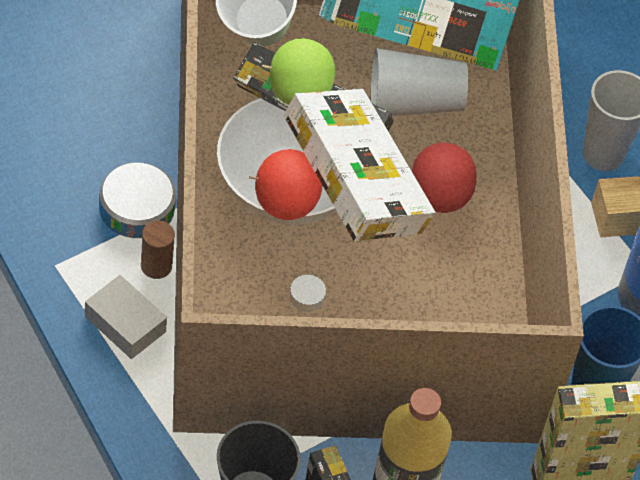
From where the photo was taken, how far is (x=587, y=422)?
2.43 meters

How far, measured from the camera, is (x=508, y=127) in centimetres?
282.6

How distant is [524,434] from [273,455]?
0.27 m

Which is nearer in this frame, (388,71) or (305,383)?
(305,383)

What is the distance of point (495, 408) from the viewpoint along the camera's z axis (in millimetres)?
2533

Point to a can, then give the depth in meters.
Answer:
(136,198), 2.684 meters

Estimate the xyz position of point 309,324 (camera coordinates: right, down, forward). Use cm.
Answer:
(-1.0, 8.3, 239.4)

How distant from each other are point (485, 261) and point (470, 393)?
253mm

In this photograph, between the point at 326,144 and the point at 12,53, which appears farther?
the point at 12,53

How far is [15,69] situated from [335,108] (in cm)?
42.3

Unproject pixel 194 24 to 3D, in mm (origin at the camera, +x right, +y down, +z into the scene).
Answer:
(-134, -230, 2592)

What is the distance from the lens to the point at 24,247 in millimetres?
2677

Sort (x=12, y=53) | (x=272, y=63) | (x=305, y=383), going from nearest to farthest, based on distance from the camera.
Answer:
(x=305, y=383), (x=272, y=63), (x=12, y=53)

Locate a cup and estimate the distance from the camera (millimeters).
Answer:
[608,347], 2618 millimeters

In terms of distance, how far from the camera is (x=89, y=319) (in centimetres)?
262.8

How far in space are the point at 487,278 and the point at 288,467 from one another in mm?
358

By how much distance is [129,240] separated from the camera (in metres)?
2.69

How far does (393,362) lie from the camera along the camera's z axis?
2452mm

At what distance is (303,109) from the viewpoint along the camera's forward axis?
102.28 inches
